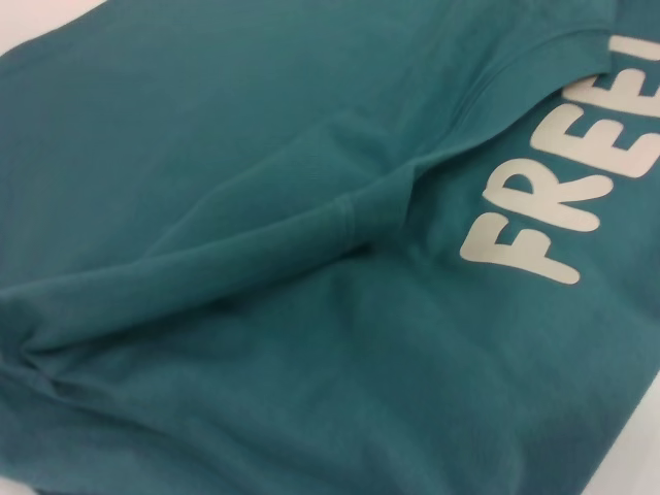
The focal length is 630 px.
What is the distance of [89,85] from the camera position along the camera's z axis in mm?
384

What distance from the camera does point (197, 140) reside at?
1.096 ft

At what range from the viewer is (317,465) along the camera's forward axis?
215mm

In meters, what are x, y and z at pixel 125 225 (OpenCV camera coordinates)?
(-0.095, -0.012, 0.302)

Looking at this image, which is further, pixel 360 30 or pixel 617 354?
pixel 360 30

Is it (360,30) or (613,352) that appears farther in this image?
(360,30)

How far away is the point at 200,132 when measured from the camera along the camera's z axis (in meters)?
0.338

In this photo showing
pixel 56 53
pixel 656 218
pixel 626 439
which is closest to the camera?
pixel 626 439

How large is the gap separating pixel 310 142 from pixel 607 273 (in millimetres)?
149

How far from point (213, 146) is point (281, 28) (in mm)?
107

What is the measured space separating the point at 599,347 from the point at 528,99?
0.454 feet

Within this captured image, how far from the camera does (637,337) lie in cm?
23.0

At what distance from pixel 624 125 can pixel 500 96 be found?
5.9 centimetres

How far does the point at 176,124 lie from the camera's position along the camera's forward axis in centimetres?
34.6

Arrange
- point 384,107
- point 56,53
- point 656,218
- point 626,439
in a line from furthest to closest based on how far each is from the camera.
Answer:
point 56,53 > point 384,107 > point 656,218 > point 626,439

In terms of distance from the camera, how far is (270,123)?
333mm

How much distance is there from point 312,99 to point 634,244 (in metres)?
0.175

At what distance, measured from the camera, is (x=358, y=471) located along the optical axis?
0.693 ft

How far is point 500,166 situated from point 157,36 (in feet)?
0.792

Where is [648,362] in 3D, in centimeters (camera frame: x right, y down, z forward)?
(11.5, 3.9, 22.4)

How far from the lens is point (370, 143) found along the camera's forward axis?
1.018 ft

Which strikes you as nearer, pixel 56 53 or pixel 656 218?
pixel 656 218

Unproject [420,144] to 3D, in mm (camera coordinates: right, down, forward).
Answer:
(48, -52, 308)
